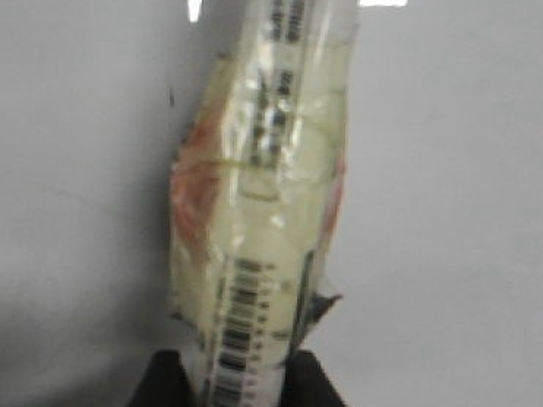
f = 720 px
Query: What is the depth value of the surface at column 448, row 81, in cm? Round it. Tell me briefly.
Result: Depth: 14 centimeters.
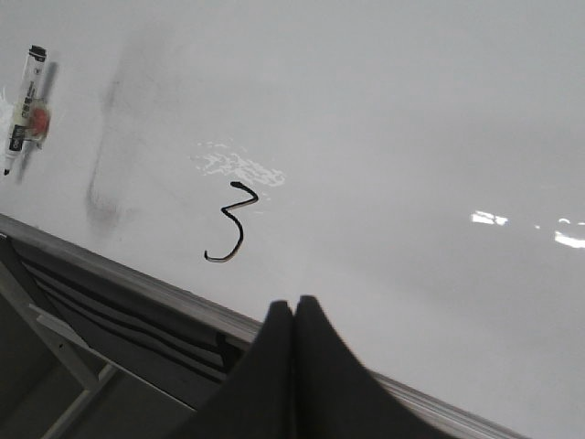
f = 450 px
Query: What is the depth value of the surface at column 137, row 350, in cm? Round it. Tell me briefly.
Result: Depth: 66 centimeters.
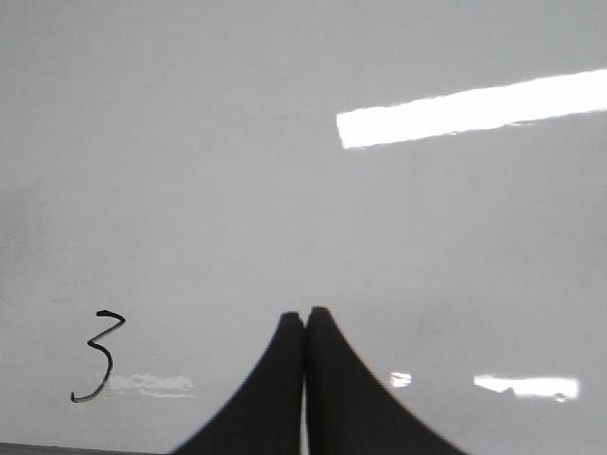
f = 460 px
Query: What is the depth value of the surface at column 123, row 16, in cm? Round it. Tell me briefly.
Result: Depth: 45 centimeters.
